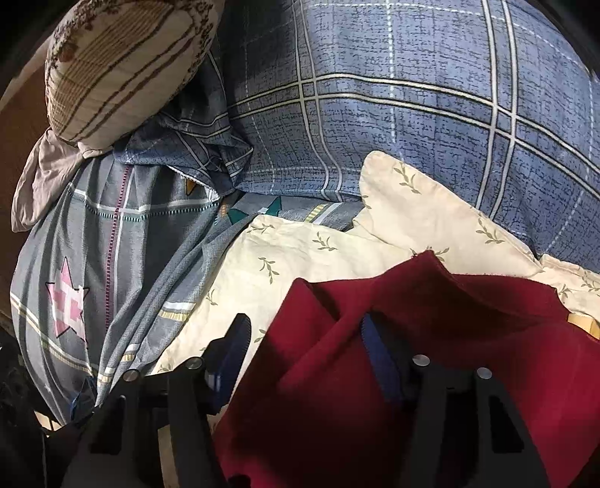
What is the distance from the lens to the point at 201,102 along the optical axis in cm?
19.7

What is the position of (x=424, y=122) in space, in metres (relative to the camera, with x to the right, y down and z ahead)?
(0.076, -0.084, 0.113)

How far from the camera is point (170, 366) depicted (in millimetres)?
144

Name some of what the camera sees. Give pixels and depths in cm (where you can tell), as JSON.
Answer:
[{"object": "blue plaid bedsheet", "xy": [412, 112], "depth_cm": 11.4}, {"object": "beige patterned pillow", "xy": [124, 63]}, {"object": "garment", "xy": [437, 332], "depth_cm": 9.7}, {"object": "pink star", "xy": [67, 303]}]

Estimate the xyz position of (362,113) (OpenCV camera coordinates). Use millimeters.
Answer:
(40, -97, 132)

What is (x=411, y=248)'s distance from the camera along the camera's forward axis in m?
0.141

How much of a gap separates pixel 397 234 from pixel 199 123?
22.9 centimetres

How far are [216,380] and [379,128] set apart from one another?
0.165m

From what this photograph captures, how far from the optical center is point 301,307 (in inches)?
4.62

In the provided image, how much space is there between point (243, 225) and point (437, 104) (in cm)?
18.6

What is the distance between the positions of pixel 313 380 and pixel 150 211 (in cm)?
22.7

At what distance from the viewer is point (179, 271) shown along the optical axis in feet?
0.674

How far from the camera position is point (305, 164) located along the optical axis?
0.708ft

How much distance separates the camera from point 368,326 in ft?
0.312

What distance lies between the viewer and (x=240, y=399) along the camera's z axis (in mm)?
94

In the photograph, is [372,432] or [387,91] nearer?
[372,432]

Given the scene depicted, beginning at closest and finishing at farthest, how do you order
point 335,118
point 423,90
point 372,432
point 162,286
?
point 372,432 → point 423,90 → point 335,118 → point 162,286

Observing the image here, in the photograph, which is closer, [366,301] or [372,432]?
[372,432]
